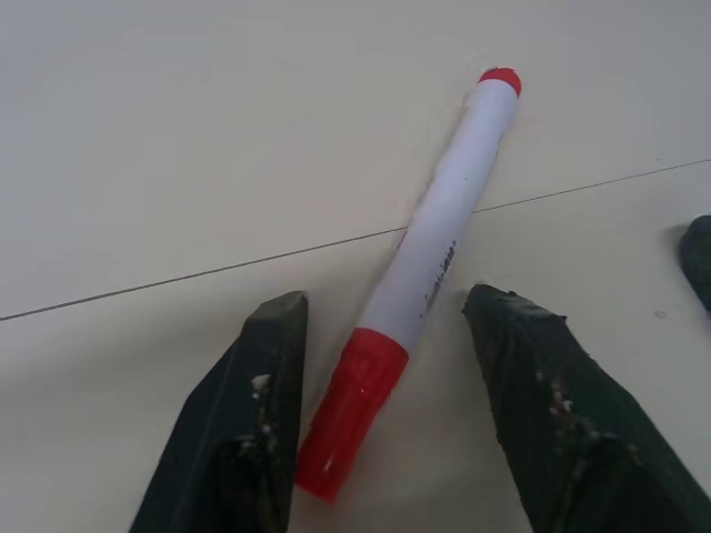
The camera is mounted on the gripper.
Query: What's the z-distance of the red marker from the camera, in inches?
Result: Somewhere near 4.1 inches.
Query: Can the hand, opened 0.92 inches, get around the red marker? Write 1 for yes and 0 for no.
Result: 1
